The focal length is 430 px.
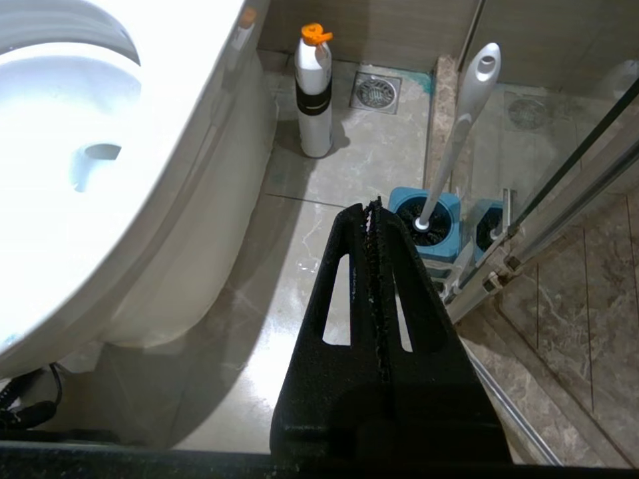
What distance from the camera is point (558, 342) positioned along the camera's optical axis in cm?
64.9

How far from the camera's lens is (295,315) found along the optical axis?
70.5cm

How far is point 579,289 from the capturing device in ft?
2.263

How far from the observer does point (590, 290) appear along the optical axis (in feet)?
2.261

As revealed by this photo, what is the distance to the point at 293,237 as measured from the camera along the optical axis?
76.2 centimetres

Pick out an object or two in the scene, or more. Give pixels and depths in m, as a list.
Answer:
- toilet brush (461, 126): 0.411 m
- orange cap (313, 34): 0.589 m

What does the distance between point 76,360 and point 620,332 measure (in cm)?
86.0

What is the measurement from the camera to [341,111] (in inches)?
34.33

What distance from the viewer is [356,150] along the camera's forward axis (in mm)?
837

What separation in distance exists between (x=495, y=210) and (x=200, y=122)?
312 mm

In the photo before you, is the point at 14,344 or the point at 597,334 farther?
the point at 597,334

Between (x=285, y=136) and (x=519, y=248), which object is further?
(x=285, y=136)

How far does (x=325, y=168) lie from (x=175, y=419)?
1.634 feet

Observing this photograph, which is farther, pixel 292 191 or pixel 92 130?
pixel 292 191

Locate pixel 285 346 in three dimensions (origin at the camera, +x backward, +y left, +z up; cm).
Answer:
(-68.7, 5.5, -17.1)

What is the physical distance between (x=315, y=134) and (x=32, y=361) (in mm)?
556

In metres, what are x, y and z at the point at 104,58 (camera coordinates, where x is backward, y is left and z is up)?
(-0.509, 0.256, 0.215)

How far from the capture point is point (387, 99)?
2.911ft
